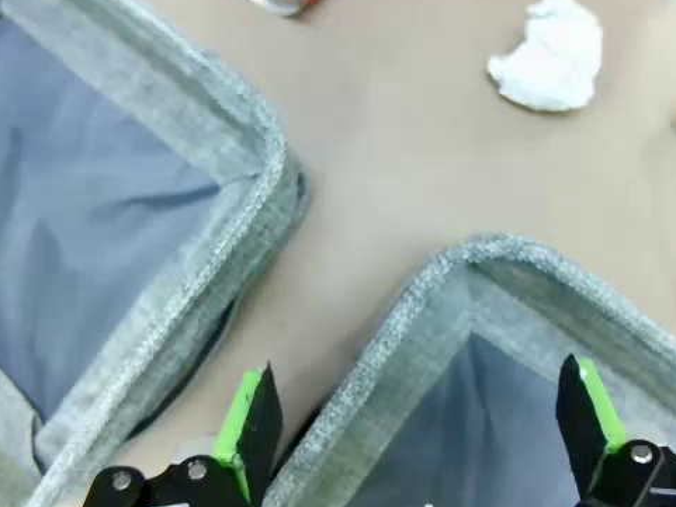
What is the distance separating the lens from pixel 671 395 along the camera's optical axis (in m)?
0.201

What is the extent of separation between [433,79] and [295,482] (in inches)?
8.17

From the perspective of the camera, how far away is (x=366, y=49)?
263mm

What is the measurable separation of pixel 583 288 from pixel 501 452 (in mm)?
116

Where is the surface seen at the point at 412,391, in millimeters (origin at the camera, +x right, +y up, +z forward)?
(35, -66, 238)

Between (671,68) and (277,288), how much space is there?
27.5cm

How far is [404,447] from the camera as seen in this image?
0.237 metres

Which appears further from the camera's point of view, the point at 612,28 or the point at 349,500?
the point at 612,28

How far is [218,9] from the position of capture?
0.265 m

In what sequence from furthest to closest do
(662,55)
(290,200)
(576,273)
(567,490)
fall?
1. (662,55)
2. (567,490)
3. (290,200)
4. (576,273)

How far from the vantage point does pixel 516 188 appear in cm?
25.6

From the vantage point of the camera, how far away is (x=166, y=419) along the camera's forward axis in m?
0.243

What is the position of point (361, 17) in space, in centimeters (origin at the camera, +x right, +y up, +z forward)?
(1.2, 13.0, 26.5)

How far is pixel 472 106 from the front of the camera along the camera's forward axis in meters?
0.260

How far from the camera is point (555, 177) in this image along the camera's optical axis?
257mm

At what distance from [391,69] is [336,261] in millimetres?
106

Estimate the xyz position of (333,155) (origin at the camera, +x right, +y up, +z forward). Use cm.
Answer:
(-0.2, 4.9, 25.7)

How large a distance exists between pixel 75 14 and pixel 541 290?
286 mm

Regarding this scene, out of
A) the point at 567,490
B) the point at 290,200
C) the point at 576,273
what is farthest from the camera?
the point at 567,490

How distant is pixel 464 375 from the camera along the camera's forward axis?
0.240m

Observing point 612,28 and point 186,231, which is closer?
point 186,231

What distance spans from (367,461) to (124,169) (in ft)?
0.622

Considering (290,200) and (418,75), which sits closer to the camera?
(290,200)
